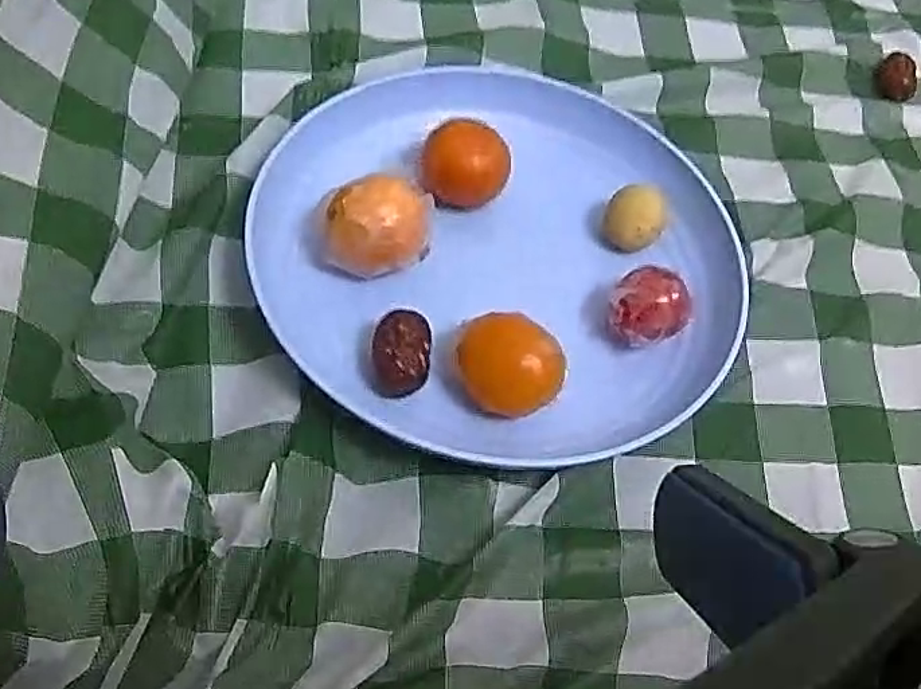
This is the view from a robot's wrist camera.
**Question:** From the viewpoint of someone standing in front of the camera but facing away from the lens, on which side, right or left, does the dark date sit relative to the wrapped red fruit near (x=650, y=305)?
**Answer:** left

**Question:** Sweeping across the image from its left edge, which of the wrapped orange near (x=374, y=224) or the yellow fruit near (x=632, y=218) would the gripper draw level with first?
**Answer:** the wrapped orange

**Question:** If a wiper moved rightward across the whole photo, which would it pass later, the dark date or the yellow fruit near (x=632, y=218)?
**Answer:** the yellow fruit

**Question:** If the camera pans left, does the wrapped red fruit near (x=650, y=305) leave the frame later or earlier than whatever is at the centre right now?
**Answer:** earlier

